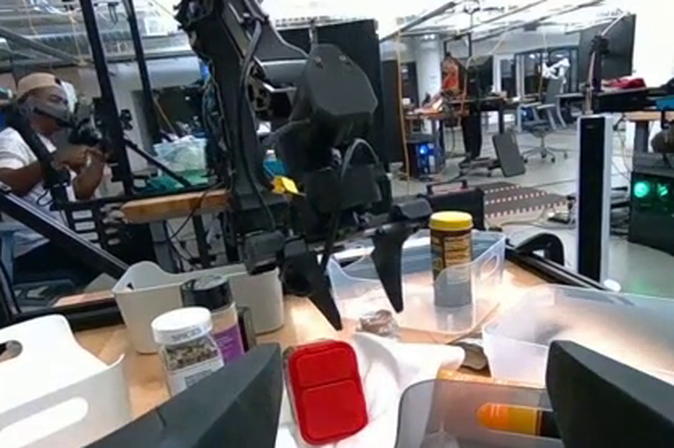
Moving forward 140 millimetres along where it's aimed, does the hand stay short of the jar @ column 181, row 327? Yes.
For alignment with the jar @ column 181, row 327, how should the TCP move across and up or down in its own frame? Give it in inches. You'd move 5.9 inches to the left and 4.7 inches down.
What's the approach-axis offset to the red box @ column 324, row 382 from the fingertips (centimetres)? 21.5 centimetres.
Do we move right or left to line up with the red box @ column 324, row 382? Left for the red box @ column 324, row 382.
